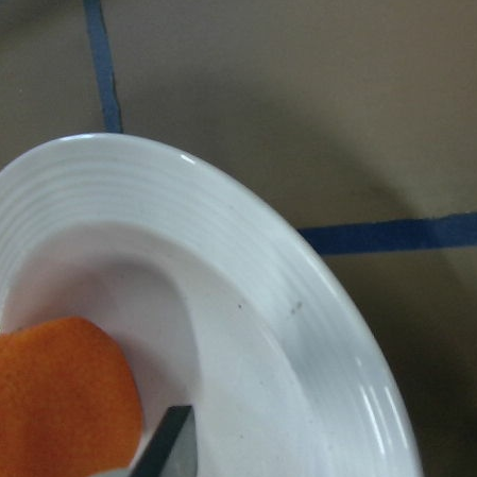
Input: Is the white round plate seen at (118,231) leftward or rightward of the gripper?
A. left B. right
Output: A
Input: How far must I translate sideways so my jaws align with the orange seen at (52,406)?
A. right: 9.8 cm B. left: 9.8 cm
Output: B
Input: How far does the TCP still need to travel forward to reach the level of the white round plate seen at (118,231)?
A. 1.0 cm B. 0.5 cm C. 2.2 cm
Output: C
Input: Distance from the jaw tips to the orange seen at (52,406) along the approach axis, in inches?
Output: 0.3 in
